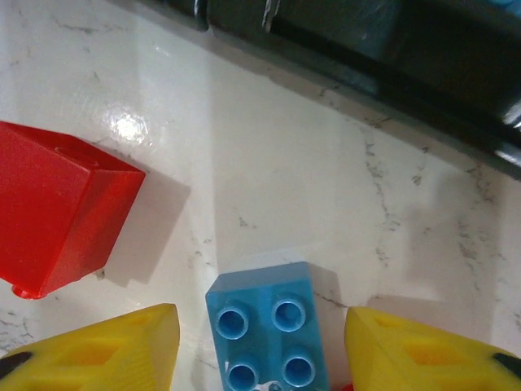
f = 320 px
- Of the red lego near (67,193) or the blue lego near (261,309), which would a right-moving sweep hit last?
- The blue lego.
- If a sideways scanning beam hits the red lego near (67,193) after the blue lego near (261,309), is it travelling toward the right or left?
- Left.
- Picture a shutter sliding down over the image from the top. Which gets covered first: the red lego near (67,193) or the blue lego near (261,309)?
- The red lego.
